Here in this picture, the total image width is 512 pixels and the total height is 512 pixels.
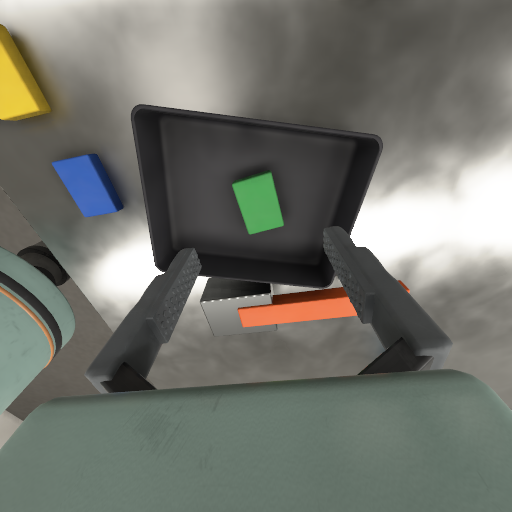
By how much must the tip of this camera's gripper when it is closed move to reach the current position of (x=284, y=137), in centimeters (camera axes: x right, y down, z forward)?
(2.3, -10.0, 5.1)

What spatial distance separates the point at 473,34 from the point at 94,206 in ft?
1.12

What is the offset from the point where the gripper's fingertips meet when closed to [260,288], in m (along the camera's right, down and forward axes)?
(0.003, 0.041, 0.098)

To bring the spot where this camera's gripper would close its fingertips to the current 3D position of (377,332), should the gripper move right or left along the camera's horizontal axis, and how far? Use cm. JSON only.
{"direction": "right", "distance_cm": 4.3}

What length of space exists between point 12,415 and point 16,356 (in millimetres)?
3697

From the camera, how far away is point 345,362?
35.4 cm

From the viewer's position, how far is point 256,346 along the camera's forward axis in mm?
338

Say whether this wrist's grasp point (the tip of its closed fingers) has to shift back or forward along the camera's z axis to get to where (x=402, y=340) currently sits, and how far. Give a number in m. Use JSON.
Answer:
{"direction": "back", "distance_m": 0.075}

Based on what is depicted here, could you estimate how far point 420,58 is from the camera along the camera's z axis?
0.16 metres

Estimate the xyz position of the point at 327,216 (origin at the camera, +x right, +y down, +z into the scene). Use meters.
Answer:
(0.075, -0.042, 0.222)

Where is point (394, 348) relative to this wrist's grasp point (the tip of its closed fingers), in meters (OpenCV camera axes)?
(0.036, 0.030, -0.077)

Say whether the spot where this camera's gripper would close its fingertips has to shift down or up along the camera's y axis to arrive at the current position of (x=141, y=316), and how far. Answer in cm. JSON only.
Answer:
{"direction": "down", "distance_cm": 2.9}

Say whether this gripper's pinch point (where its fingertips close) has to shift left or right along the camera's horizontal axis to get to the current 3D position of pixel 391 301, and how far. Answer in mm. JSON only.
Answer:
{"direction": "right", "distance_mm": 42}

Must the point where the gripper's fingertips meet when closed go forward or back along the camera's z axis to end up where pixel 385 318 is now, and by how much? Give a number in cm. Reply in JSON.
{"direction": "back", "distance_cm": 6.5}

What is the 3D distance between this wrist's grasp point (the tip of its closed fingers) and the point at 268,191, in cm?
8.2

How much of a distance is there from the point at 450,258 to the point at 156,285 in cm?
31.3

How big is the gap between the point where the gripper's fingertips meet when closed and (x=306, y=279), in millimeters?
109

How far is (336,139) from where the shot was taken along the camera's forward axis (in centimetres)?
18.5

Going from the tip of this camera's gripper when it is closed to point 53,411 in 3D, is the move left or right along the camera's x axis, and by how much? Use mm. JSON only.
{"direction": "left", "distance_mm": 42}

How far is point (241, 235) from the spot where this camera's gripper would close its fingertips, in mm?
104
